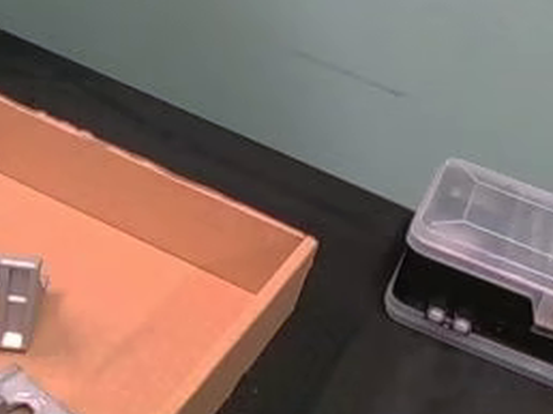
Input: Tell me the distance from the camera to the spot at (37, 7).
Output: Approximately 88.6 cm.
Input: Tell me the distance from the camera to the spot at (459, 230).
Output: Approximately 38.3 cm.
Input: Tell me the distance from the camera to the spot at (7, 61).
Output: Approximately 51.8 cm.
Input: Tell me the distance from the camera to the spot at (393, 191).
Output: Approximately 79.8 cm.
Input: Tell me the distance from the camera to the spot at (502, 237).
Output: Approximately 38.7 cm.
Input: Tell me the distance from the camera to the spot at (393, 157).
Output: Approximately 78.2 cm.
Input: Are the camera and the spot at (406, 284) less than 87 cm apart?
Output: Yes.
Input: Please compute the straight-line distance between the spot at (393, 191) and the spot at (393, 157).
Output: Approximately 3.5 cm.
